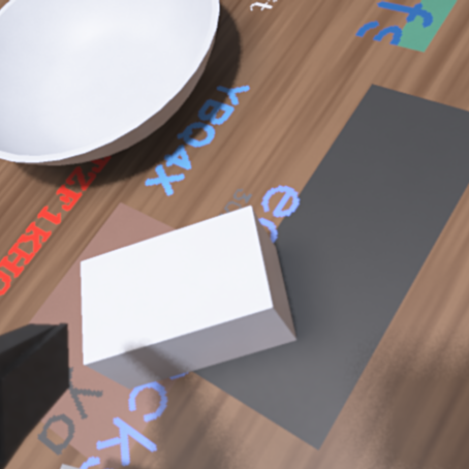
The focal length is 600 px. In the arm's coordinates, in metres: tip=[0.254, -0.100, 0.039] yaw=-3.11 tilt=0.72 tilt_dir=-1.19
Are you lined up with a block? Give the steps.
Block: at (184, 301)
Where the gripper would land, going straight down: (320, 413)
Error right in the picture ≈ -0.038 m
Error up in the picture ≈ 0.030 m
Picture right, in the arm's axes = (cos(yaw), sin(yaw)) = (cos(-3.11), sin(-3.11)) = (-1.000, -0.032)
Picture up, in the arm's axes = (-sin(yaw), cos(yaw)) = (0.032, -1.000)
Move = error right * picture right + error up * picture up = -0.038 * (-1.000, -0.032) + 0.030 * (0.032, -1.000) = (0.039, -0.029) m
Target = tip + move = (0.254, -0.100) + (0.039, -0.029) = (0.293, -0.129) m
Distance to move = sqrt(0.039^2 + (-0.029)^2) = 0.049 m
Lined up (within 0.02 m)? 0.049 >= 0.02, so no
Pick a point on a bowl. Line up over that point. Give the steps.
Bowl: at (81, 75)
Where the gripper would land, going straight down: (320, 413)
Error right in the picture ≈ -0.120 m
Error up in the picture ≈ 0.169 m
Picture right, in the arm's axes = (cos(yaw), sin(yaw)) = (cos(-3.11), sin(-3.11)) = (-1.000, -0.032)
Picture up, in the arm's axes = (-sin(yaw), cos(yaw)) = (0.032, -1.000)
Move = error right * picture right + error up * picture up = -0.120 * (-1.000, -0.032) + 0.169 * (0.032, -1.000) = (0.125, -0.165) m
Target = tip + move = (0.254, -0.100) + (0.125, -0.165) = (0.379, -0.265) m
Distance to move = sqrt(0.125^2 + (-0.165)^2) = 0.207 m
Lined up already (within 0.02 m)? 0.207 >= 0.02, so no
